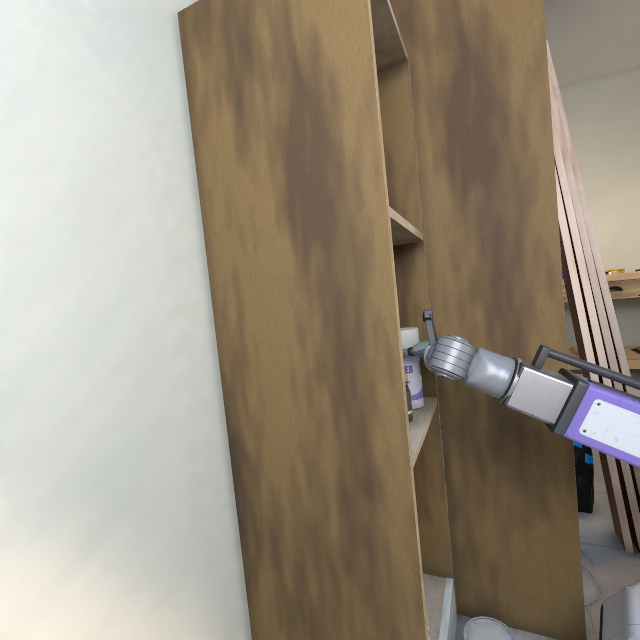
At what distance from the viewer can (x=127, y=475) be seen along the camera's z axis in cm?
54.8

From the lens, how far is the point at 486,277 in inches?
35.02

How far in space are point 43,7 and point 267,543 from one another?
955 millimetres

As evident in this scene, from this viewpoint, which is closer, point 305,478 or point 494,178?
point 305,478

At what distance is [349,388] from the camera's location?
627mm

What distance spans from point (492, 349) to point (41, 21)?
102.7cm

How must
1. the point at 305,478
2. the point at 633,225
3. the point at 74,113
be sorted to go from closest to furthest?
the point at 74,113, the point at 305,478, the point at 633,225

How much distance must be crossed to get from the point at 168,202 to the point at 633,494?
1558 millimetres

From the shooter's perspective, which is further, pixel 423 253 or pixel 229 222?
pixel 423 253

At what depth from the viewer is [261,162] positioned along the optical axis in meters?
0.659

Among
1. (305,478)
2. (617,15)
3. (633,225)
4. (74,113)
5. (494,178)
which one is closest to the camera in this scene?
(74,113)

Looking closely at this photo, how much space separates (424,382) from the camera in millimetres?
957

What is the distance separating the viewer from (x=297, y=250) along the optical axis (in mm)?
644

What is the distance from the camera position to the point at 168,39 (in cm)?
68.7

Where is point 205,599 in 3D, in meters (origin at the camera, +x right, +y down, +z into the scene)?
(-0.215, 0.524, 0.671)

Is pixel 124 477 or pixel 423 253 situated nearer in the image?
pixel 124 477

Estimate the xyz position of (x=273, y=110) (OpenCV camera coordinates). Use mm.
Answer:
(-83, -374, 639)

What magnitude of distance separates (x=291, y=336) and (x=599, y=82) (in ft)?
12.987

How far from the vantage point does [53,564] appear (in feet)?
1.474

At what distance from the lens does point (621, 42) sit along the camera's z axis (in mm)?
2605

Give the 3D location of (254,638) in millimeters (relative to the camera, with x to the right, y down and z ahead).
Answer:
(-141, 687, 771)

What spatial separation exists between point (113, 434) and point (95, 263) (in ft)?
0.835

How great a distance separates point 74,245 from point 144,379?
226 millimetres
